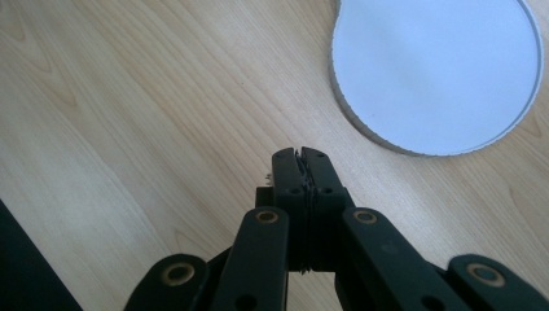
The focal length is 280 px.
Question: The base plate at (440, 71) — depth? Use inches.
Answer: Depth: 9.0 inches.

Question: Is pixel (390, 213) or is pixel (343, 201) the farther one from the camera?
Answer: Pixel (390, 213), it's more distant.

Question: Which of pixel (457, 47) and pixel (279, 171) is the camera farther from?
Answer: Pixel (457, 47) is deeper.

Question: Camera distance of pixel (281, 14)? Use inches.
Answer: The depth is 9.7 inches.

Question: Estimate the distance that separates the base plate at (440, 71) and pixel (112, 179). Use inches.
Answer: roughly 11.4 inches

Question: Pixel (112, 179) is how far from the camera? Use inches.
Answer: Maybe 9.4 inches.

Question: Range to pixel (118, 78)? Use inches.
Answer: 9.7 inches from the camera.

